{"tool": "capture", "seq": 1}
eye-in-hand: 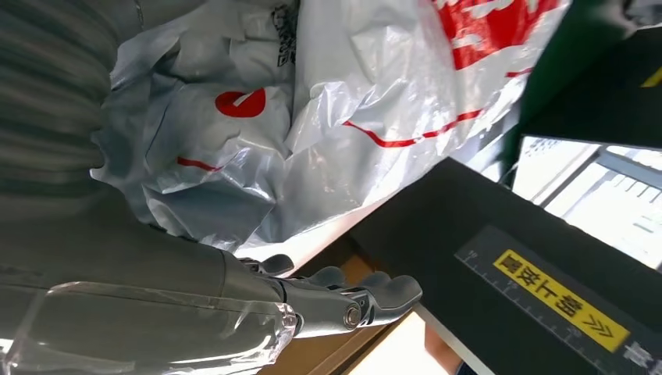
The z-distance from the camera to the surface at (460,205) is 31 centimetres.
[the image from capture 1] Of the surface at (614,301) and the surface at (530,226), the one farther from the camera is the surface at (530,226).
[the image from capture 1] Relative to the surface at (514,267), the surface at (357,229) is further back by 6 centimetres.
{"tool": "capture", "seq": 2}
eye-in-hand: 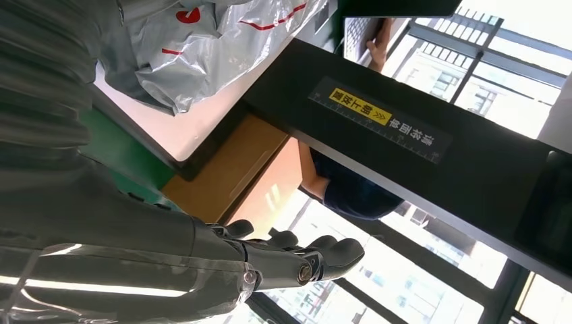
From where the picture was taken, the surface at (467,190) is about 36 centimetres away.
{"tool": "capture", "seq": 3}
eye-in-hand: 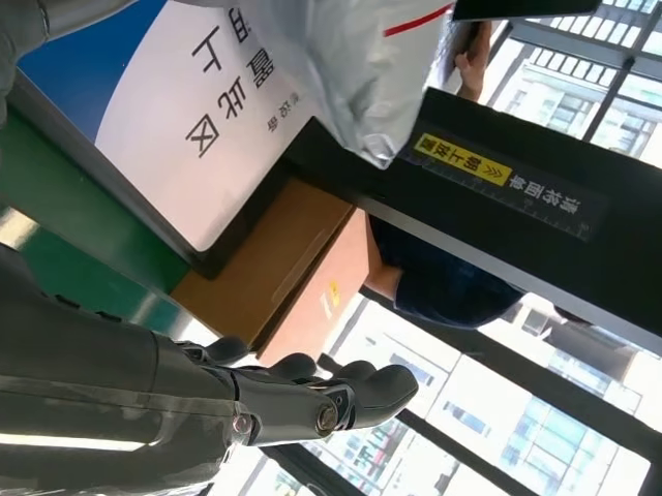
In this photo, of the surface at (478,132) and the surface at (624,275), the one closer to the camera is the surface at (624,275).
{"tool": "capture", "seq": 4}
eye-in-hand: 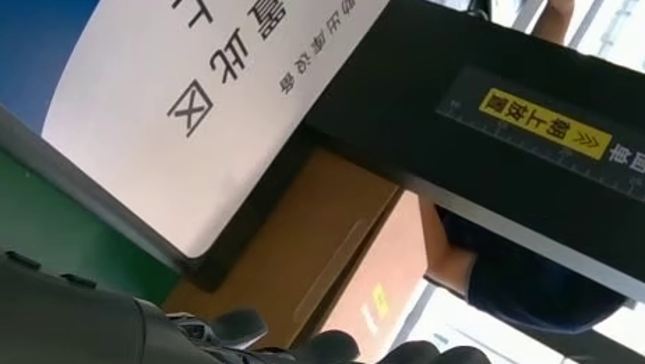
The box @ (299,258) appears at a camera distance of 46 centimetres.
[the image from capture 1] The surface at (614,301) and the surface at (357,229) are 20 centimetres apart.
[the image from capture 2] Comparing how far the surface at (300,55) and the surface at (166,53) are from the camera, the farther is the surface at (300,55).
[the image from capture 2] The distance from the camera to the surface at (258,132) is 47 centimetres.
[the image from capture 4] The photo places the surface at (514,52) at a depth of 45 centimetres.
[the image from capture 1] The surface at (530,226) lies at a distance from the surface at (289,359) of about 23 centimetres.
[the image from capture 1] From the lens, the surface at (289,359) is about 31 centimetres away.
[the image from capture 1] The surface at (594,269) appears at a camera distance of 25 centimetres.
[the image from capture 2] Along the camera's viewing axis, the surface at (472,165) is 37 centimetres out.
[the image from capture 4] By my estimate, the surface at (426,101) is 45 centimetres from the camera.
